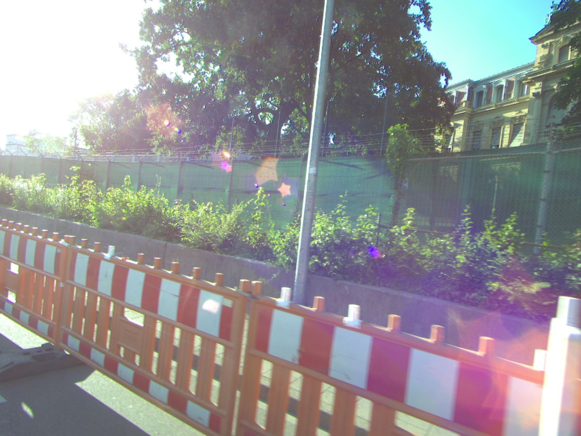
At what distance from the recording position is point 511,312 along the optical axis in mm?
3870

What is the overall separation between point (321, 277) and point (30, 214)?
30.8 feet

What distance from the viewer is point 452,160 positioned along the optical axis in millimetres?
6174

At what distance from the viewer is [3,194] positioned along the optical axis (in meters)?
12.5

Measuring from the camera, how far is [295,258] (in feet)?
18.3

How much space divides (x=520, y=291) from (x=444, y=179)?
270 centimetres

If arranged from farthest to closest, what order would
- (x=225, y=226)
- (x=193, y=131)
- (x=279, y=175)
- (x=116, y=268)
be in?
1. (x=193, y=131)
2. (x=279, y=175)
3. (x=116, y=268)
4. (x=225, y=226)

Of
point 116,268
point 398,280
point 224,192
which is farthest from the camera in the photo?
point 224,192

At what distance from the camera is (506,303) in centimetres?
401

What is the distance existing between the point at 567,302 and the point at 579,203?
203 centimetres

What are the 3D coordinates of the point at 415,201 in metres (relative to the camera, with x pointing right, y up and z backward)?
(2.32, 0.29, -6.53)

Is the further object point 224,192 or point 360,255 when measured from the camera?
point 224,192

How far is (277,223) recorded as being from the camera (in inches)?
343

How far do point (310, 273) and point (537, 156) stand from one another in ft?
13.0

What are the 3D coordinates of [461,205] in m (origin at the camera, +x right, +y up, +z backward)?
(2.95, 0.20, -6.00)

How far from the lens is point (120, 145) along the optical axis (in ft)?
154

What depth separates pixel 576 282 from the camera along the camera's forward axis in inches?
143

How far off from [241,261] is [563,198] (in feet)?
16.5

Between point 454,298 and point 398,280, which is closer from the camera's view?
point 454,298

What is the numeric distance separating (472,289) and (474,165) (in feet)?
8.14

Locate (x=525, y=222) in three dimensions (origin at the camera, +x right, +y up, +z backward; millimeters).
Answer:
(3697, -61, -5401)

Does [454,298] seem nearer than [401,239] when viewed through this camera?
Yes

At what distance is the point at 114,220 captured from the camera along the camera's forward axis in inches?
336
